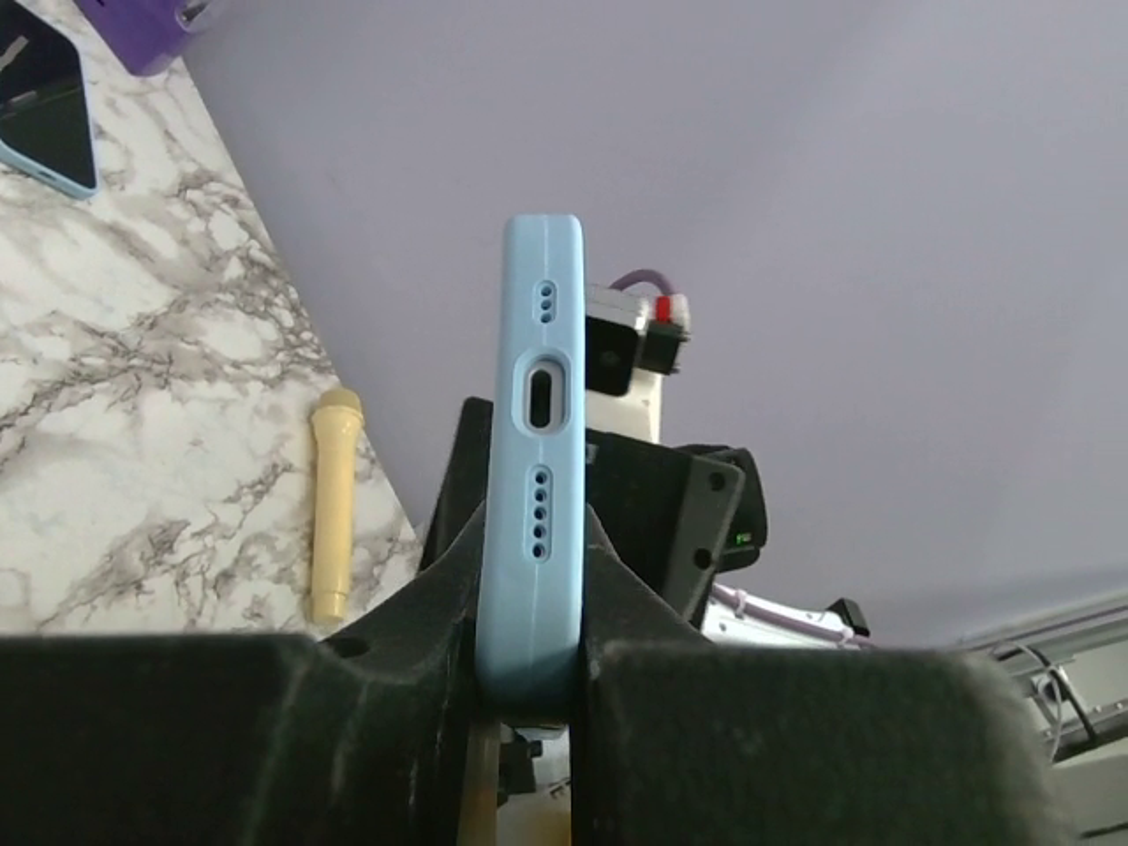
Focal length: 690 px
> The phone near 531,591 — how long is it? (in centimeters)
7.2
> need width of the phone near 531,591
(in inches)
0.5
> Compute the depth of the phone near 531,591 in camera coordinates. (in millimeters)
83
